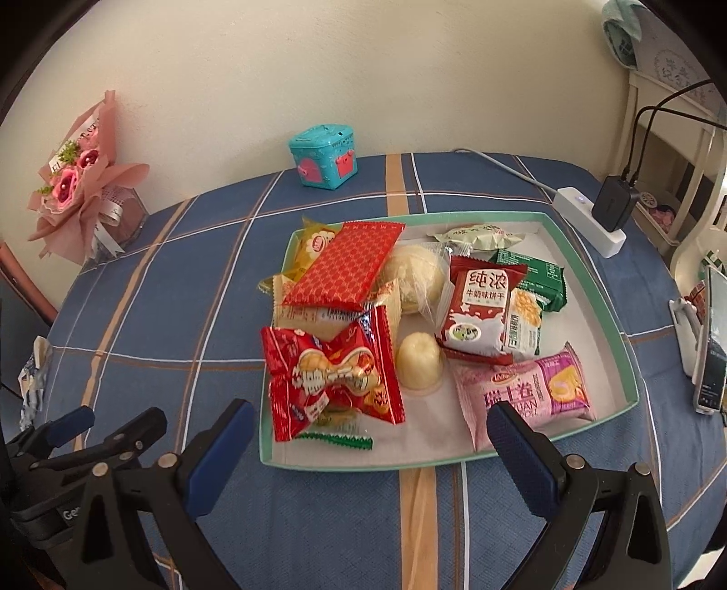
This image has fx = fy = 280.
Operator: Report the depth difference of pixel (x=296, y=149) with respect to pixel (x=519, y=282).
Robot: The extra depth of pixel (x=296, y=149) over pixel (x=519, y=282) is 14.8 cm.
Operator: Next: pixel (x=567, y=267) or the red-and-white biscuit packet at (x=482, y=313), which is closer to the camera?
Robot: Depth-wise, of pixel (x=567, y=267) and the red-and-white biscuit packet at (x=482, y=313), the nearer is the red-and-white biscuit packet at (x=482, y=313).
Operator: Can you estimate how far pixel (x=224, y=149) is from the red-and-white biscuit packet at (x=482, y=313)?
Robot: The distance separating the red-and-white biscuit packet at (x=482, y=313) and pixel (x=224, y=149) is roughly 52.8 cm.
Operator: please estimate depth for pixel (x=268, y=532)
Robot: The range from the camera to pixel (x=268, y=532) is 15.3 cm.
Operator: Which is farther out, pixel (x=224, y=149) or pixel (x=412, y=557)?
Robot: In this photo, of pixel (x=224, y=149) and pixel (x=412, y=557), the more distant one is pixel (x=224, y=149).
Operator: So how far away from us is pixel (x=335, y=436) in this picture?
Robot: In this image, the depth of pixel (x=335, y=436) is roughly 17.9 cm.
